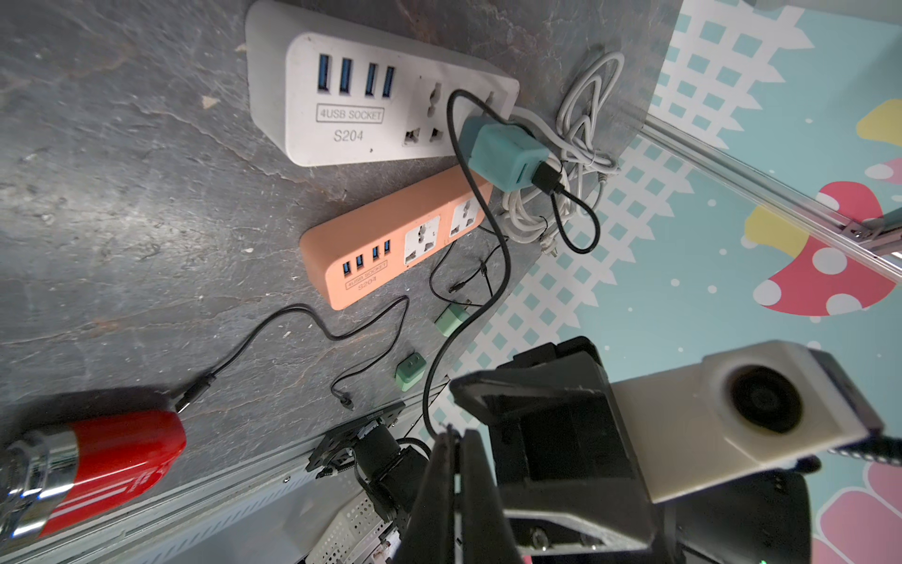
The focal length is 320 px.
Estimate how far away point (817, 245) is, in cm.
59.3
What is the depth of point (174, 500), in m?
0.271
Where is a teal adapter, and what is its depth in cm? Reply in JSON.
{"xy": [502, 153], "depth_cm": 18.4}
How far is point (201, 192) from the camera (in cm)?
14.3
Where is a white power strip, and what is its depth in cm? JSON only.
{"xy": [352, 87], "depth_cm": 13.2}
